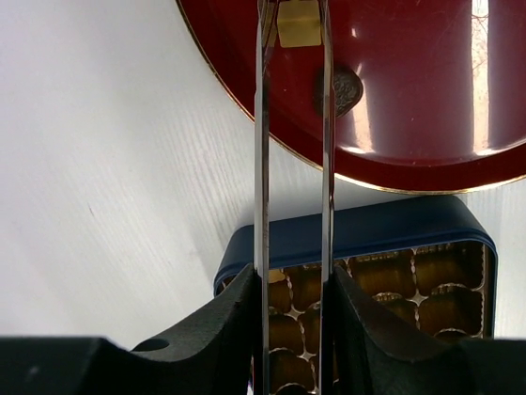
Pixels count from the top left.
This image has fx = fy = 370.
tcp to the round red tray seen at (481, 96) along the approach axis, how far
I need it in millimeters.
126 millimeters
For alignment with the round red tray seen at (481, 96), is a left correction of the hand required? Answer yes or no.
No
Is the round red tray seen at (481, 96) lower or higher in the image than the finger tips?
Higher
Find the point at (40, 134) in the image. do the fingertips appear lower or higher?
Lower
